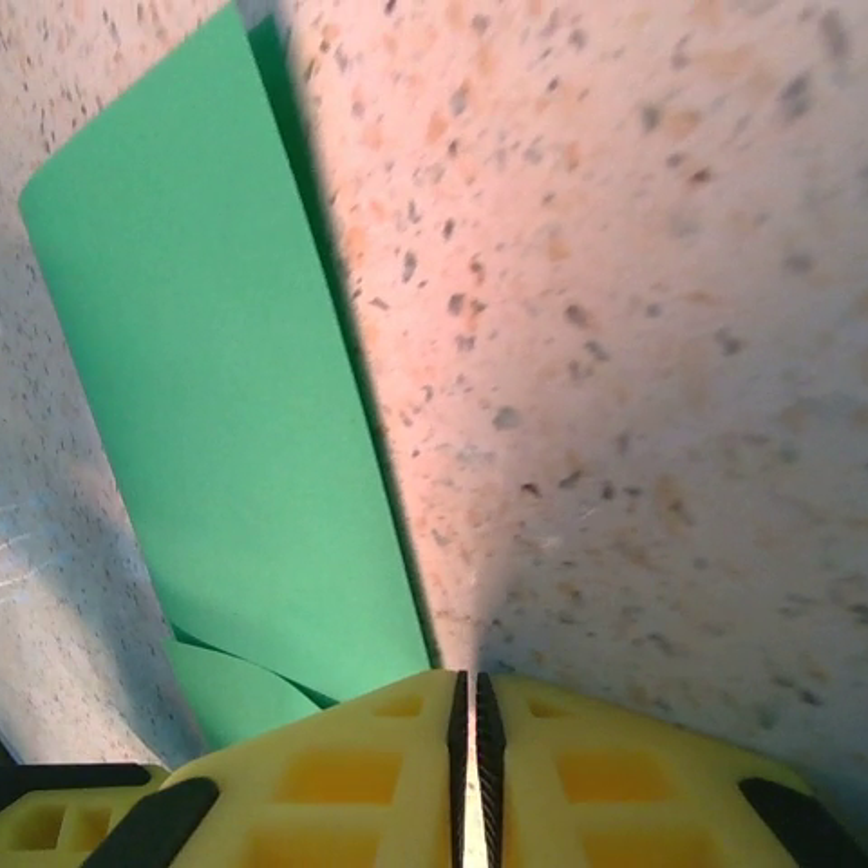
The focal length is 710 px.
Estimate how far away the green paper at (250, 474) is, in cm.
11.6
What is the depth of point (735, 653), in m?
0.066
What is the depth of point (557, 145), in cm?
6.3
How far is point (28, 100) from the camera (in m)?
0.139
